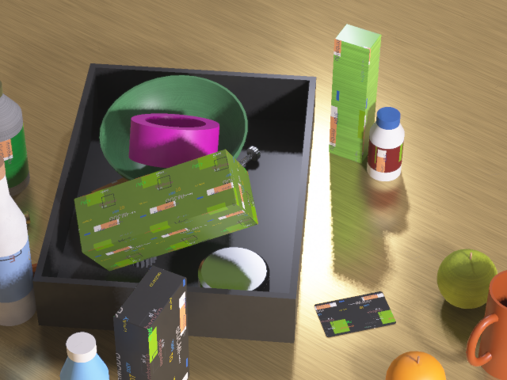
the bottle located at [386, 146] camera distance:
1.96 m
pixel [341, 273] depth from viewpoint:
1.88 m
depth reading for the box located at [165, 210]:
1.79 m
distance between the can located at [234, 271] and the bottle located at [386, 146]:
0.28 m
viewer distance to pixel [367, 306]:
1.84 m
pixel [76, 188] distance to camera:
1.96 m
